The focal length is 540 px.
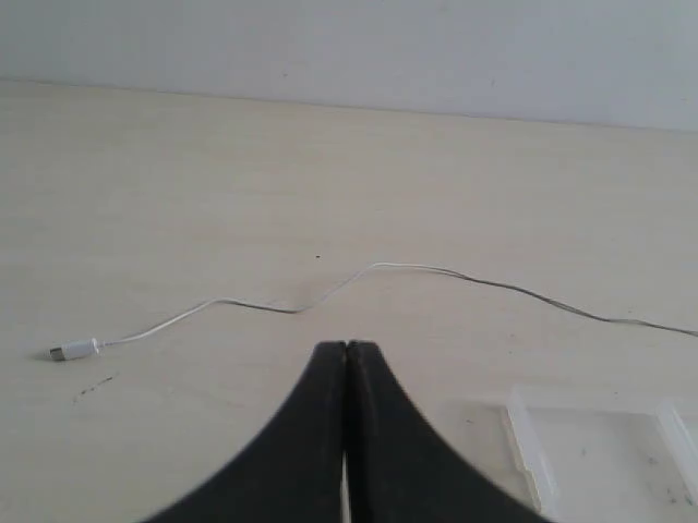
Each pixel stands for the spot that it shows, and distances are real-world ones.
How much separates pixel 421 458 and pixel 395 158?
527mm

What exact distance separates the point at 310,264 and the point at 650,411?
0.250m

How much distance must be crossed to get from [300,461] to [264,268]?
349 mm

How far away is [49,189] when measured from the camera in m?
0.477

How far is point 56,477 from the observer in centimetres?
27.3

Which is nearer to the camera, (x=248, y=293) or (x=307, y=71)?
(x=248, y=293)

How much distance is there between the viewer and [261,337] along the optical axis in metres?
0.358

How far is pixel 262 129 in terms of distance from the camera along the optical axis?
0.618 meters

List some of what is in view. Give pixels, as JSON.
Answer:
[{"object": "clear case", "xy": [589, 447]}]

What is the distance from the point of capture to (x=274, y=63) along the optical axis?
0.657m

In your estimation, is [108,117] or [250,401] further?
[108,117]

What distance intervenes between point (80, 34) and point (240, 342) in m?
0.478

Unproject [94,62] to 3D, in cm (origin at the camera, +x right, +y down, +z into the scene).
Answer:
(-30.5, -21.0, 65.3)

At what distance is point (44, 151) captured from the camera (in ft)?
1.736

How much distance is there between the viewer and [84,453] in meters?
0.284

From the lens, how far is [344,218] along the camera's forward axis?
18.99 inches

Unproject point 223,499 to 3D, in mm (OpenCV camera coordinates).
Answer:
(-14, 30, 61)

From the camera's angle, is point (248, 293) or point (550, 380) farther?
point (248, 293)
